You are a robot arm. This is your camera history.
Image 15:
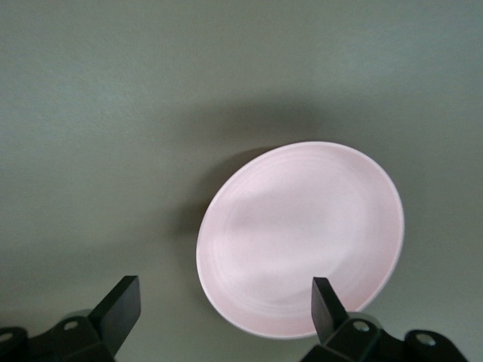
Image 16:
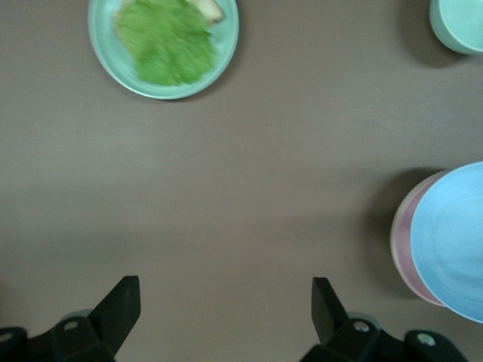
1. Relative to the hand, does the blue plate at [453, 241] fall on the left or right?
Right
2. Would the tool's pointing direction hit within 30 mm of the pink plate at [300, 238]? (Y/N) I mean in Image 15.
N
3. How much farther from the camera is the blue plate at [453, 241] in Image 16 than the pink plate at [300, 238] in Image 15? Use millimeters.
119 mm
